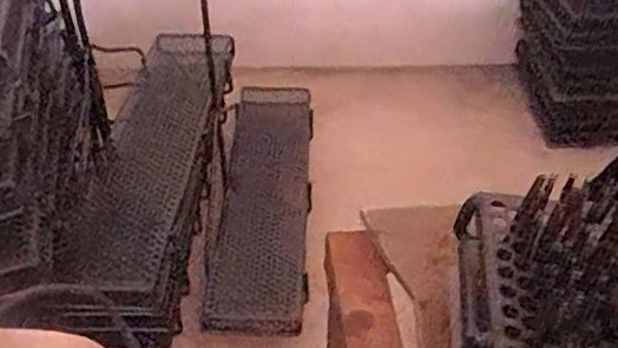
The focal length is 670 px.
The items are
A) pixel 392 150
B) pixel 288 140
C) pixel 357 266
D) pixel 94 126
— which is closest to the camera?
pixel 357 266

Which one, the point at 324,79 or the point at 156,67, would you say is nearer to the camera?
the point at 156,67

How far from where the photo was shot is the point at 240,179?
1276mm

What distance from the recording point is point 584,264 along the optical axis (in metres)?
0.309

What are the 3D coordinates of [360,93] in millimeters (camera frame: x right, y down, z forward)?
(122, -192, 1600)

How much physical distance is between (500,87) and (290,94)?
1.615ft

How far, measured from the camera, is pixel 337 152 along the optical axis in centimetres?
157.0

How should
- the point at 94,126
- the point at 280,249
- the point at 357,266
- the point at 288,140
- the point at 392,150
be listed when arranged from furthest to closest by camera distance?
the point at 392,150
the point at 288,140
the point at 280,249
the point at 94,126
the point at 357,266

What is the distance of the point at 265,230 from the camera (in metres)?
1.183

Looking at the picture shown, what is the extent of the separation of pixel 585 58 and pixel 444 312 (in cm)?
115.1

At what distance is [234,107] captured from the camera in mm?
1377

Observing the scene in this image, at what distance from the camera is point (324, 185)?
1.559 m

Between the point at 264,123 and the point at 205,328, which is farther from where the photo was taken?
the point at 264,123

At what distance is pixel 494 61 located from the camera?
1.637 meters

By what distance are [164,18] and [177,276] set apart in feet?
2.120

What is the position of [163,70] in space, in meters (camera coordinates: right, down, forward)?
(-0.272, -0.194, 1.247)

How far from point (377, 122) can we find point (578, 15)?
480 mm

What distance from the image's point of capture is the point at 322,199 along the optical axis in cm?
155.6

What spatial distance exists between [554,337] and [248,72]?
125.0cm

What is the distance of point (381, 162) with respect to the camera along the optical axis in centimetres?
153.6

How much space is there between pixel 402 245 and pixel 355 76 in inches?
47.27

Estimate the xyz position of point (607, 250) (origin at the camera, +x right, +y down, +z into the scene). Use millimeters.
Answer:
(137, 35, 307)

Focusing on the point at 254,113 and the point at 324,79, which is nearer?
the point at 254,113
